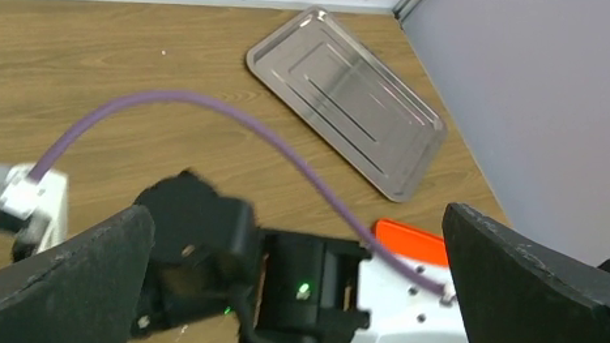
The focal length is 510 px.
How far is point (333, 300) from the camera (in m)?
0.330
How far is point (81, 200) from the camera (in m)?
0.573
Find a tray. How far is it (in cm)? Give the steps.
Location: (312, 61)
Edge pixels: (277, 31), (426, 168)
Size in the image = sqrt((426 - 277)^2 + (168 - 31)^2) = 202 px
Actual size: about 34.4 cm
Distance = focal length * actual size / size in the image = 510 * 34.4 / 202 = 86.9 cm
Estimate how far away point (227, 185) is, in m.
0.675
